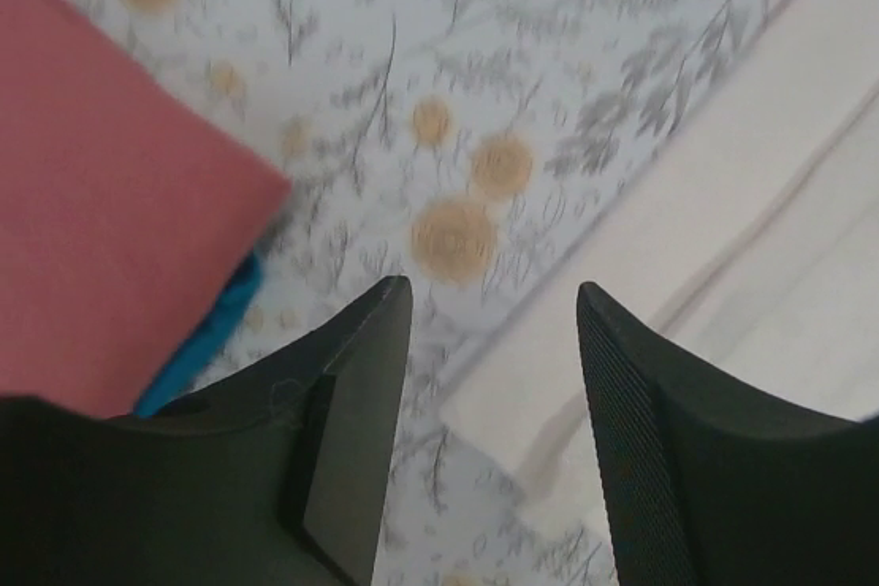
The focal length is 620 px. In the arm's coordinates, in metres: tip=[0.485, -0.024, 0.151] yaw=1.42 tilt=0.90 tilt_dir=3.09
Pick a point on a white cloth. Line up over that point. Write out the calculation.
White cloth: at (818, 70)
Where the gripper would land: (526, 263)
Offset right in the image ~ 0.126 m
Offset up in the image ~ 0.085 m
Image right, in the arm's axes = (cos(yaw), sin(yaw)) = (cos(1.42), sin(1.42)) = (0.150, 0.989)
Image up, in the arm's axes = (-sin(yaw), cos(yaw)) = (-0.989, 0.150)
Move = offset right * image right + offset up * image up = 0.126 * (0.150, 0.989) + 0.085 * (-0.989, 0.150) = (-0.065, 0.137) m
Target = tip + move = (0.485, -0.024) + (-0.065, 0.137) = (0.420, 0.113) m
Length of the move = sqrt((-0.065)**2 + 0.137**2) = 0.152 m
Lined up before the move (within 0.02 m)? 0.152 >= 0.02, so no
